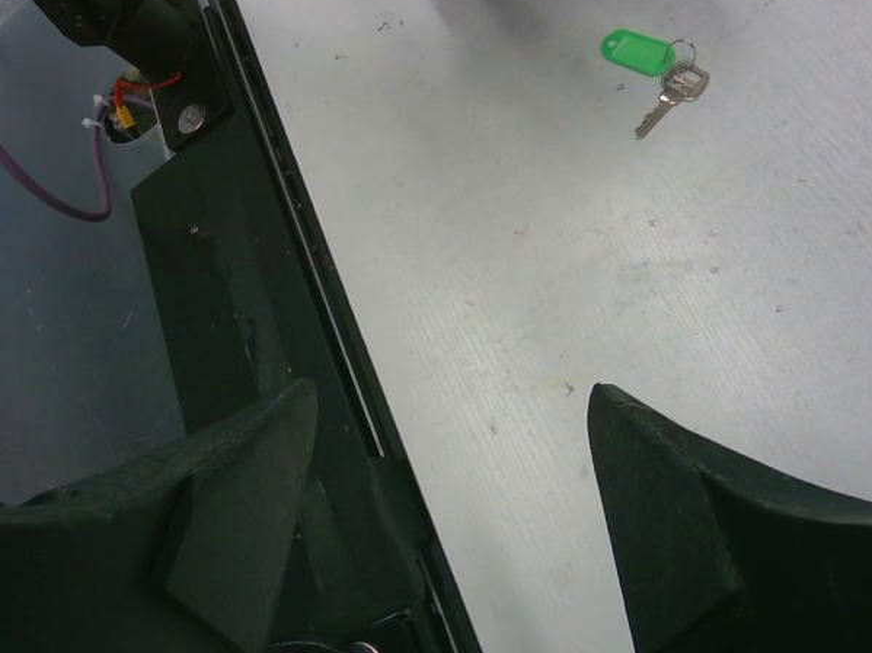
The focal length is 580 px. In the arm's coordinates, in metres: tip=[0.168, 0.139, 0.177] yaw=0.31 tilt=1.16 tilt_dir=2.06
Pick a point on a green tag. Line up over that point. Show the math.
Green tag: at (629, 50)
Where the gripper would land: (580, 438)
Offset right in the image ≈ 0.042 m
Offset up in the image ≈ 0.237 m
Image right, in the arm's axes = (cos(yaw), sin(yaw)) = (cos(0.31), sin(0.31)) = (0.952, 0.305)
Image up, in the arm's axes = (-sin(yaw), cos(yaw)) = (-0.305, 0.952)
Move = offset right * image right + offset up * image up = 0.042 * (0.952, 0.305) + 0.237 * (-0.305, 0.952) = (-0.032, 0.238) m
Goal = tip + move = (0.168, 0.139) + (-0.032, 0.238) = (0.136, 0.377) m
Distance to move = sqrt((-0.032)^2 + 0.238^2) = 0.240 m
Lined up to begin with (within 0.02 m)? 0.240 >= 0.02, so no
